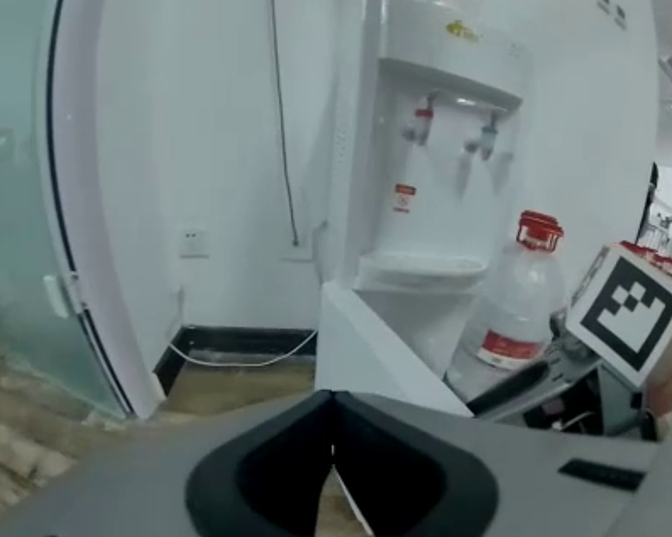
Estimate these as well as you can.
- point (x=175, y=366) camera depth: 0.63 m
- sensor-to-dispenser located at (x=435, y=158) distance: 0.37 m
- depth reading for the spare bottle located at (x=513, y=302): 0.56 m
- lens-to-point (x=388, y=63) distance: 0.29 m
